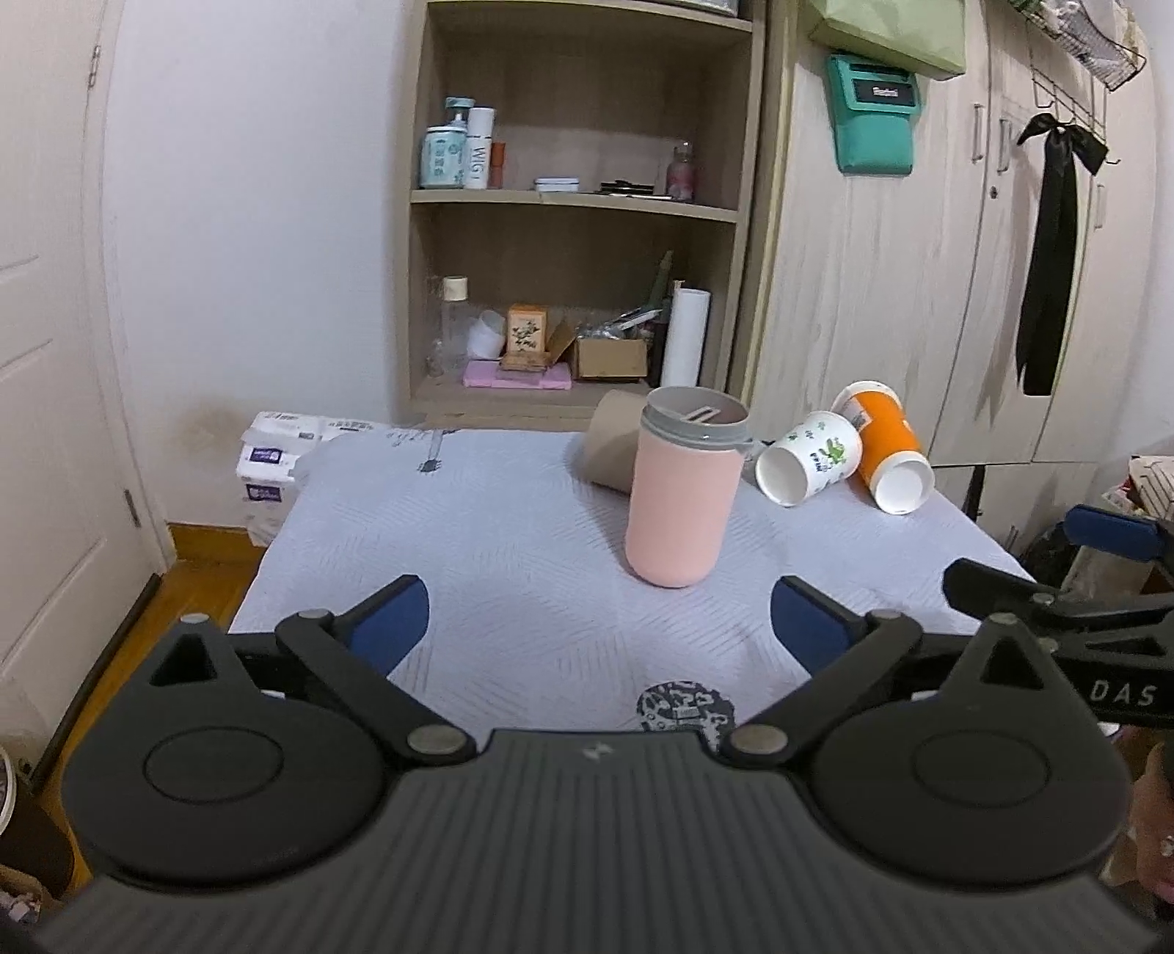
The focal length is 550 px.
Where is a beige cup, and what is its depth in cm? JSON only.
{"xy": [613, 448], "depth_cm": 40.3}
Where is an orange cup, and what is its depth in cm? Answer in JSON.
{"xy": [885, 448], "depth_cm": 44.4}
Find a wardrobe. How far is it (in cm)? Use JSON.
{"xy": [918, 279], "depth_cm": 71.6}
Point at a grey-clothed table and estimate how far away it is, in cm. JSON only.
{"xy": [470, 529], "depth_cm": 36.6}
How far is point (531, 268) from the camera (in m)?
0.995
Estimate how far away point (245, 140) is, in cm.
84.7
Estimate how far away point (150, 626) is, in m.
1.016
